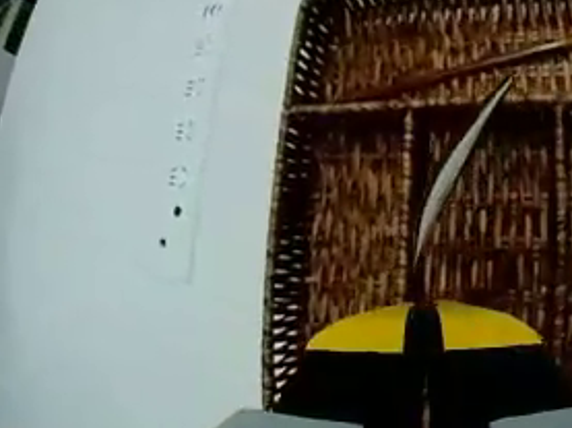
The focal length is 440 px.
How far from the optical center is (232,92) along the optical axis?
0.366 meters

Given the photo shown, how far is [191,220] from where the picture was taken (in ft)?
1.220

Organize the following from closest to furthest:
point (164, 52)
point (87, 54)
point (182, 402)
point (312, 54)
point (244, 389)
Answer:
point (312, 54) → point (244, 389) → point (182, 402) → point (164, 52) → point (87, 54)

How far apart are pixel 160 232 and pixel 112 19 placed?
1.034ft

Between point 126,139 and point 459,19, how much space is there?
34.7cm

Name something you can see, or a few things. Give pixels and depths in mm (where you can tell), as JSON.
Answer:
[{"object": "knife", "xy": [459, 166]}, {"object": "wicker cutlery tray", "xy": [325, 25], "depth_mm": 298}]

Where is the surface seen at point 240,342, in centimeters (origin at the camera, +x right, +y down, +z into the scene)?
(-3.9, 10.0, 33.1)

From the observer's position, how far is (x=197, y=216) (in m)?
0.368

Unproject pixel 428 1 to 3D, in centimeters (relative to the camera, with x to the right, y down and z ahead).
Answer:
(9.6, -14.7, 26.4)

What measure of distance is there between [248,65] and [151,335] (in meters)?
0.260

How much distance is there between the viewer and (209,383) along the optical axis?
34.5 cm

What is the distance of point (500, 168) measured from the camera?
23.7 centimetres

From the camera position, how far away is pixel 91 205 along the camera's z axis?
462 millimetres

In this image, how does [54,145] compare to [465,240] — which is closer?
[465,240]

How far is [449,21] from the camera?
26.3 cm

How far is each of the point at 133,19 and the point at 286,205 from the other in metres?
0.364

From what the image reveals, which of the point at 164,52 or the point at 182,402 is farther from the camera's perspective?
the point at 164,52

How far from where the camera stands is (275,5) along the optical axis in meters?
0.356
